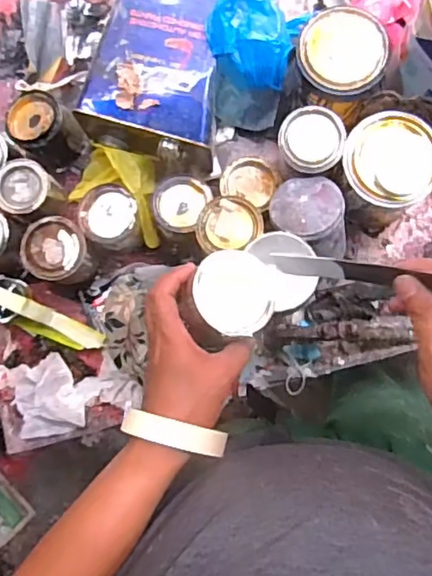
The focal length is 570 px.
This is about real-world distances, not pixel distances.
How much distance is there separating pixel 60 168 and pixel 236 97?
25.1cm

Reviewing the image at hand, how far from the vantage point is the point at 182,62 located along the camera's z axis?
637 mm

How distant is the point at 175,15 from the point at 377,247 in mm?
378

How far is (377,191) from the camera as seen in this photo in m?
0.60

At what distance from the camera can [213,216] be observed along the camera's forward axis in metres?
0.62

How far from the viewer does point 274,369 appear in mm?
719

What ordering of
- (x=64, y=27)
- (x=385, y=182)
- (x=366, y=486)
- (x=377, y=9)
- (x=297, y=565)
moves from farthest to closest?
1. (x=64, y=27)
2. (x=377, y=9)
3. (x=385, y=182)
4. (x=366, y=486)
5. (x=297, y=565)

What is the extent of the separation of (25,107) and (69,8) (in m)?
0.18

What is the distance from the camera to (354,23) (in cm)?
62.1

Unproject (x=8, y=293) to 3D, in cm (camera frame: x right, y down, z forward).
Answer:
(-25.1, 0.4, 70.8)

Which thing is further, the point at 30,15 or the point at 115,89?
the point at 30,15

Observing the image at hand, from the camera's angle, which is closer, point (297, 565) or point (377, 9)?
point (297, 565)

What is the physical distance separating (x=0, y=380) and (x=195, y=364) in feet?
1.23

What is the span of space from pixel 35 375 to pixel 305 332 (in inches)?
12.89

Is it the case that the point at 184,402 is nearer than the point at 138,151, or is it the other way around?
the point at 184,402

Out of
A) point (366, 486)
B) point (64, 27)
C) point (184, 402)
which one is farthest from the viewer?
point (64, 27)

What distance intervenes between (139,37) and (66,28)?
0.607ft

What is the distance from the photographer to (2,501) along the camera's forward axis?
4.586 feet

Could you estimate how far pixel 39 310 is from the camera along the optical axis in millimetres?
716

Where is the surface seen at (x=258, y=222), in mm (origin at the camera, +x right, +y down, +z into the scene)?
(47, -72, 618)

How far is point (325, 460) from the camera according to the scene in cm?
42.2

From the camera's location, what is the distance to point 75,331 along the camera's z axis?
2.381ft

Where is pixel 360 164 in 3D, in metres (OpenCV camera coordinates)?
(0.157, -0.135, 0.607)
